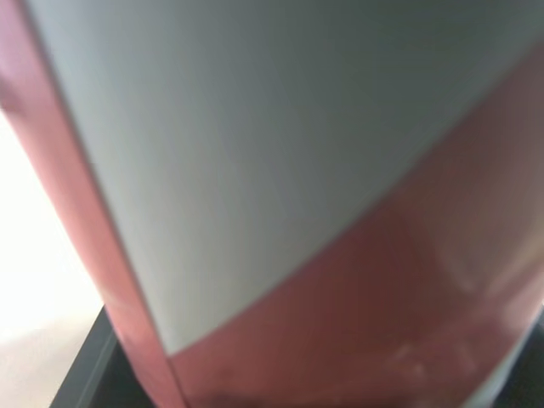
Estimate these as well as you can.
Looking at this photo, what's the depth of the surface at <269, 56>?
~0.036 metres
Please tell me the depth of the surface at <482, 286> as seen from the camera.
~0.050 metres
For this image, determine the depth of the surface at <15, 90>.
~0.048 metres
